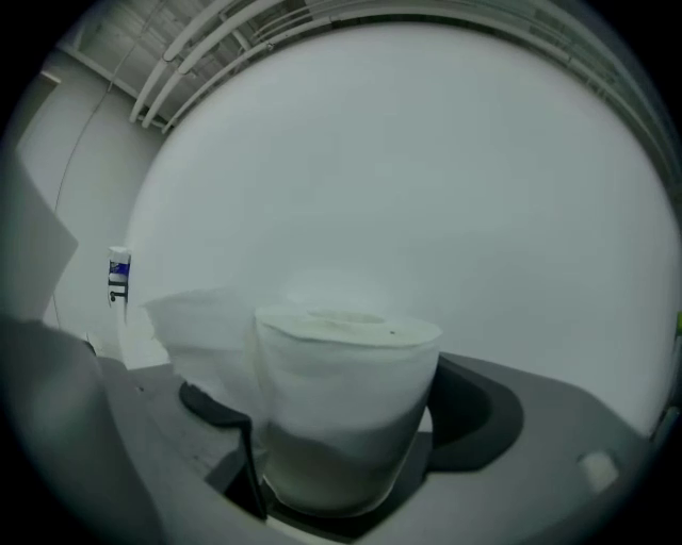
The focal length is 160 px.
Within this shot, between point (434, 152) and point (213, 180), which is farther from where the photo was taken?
point (213, 180)

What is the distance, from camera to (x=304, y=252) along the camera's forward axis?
17.1 cm

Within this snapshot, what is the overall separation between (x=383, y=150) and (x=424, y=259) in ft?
0.447

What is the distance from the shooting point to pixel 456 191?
0.142m

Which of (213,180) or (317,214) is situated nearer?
(317,214)

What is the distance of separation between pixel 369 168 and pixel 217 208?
248 millimetres

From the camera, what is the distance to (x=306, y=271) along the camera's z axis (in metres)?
0.172

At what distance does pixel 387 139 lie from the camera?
0.533 feet

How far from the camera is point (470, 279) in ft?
0.472

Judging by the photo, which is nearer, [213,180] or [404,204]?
[404,204]

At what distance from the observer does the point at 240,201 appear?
0.206 meters

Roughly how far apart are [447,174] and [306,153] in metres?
0.180

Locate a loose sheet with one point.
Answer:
[204, 342]

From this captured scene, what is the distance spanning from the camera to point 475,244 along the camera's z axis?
0.141 meters

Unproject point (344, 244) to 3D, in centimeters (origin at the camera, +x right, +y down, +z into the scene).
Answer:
(0.2, -2.8, 16.6)

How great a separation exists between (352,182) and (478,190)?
141 millimetres

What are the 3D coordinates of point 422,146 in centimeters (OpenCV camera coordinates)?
(9.6, -15.0, 15.2)

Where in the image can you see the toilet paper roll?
(346, 406)

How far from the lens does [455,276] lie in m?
0.148
